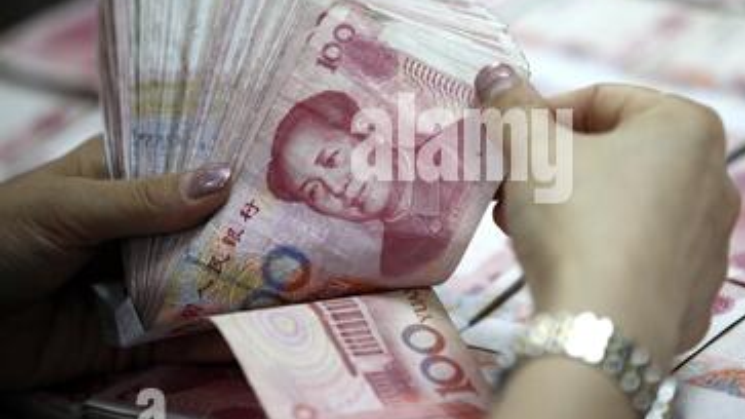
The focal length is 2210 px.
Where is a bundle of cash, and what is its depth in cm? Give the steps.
Location: (298, 126)
Opposite edges: (118, 175), (524, 60)
Size in the image = sqrt((524 - 118)**2 + (175 - 60)**2) = 422 px
True size ~ 15.5 cm
Depth = focal length * true size / size in the image = 2210 * 15.5 / 422 = 81.2 cm
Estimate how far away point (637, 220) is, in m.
0.735
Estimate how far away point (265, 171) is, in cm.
80.5
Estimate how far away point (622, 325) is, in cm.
72.3
